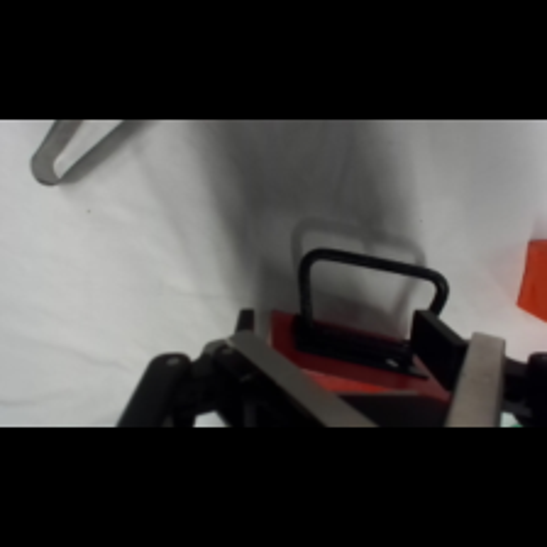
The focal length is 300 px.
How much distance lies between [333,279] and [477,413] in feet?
0.540

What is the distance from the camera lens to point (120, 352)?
0.846 ft

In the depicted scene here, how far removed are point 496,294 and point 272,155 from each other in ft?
0.685

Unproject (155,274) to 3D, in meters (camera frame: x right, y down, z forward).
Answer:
(-0.095, -0.002, 0.236)

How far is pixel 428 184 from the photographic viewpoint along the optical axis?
8.37 inches

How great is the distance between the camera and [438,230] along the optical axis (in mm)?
223

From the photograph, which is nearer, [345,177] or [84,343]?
[345,177]

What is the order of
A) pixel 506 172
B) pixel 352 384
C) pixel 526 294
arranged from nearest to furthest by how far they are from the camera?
pixel 352 384 < pixel 506 172 < pixel 526 294

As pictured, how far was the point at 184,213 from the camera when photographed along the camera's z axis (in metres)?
0.221

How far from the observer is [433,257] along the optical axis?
0.229 m

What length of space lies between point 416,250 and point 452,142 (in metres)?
0.077

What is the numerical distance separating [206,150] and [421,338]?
0.180 meters

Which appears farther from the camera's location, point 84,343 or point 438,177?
point 84,343

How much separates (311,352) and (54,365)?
236 mm

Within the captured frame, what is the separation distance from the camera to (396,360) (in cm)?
17.9

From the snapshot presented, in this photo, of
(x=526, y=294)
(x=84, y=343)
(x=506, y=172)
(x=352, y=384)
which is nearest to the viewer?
(x=352, y=384)

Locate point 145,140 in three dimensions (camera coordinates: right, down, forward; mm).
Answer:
(-90, -96, 206)

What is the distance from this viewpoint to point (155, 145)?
20.7cm

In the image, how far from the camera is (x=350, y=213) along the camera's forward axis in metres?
0.219

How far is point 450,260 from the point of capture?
0.230 metres

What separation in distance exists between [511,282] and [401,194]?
117 millimetres

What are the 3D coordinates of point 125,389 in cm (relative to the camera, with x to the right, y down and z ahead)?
(-13.6, 10.3, 27.0)
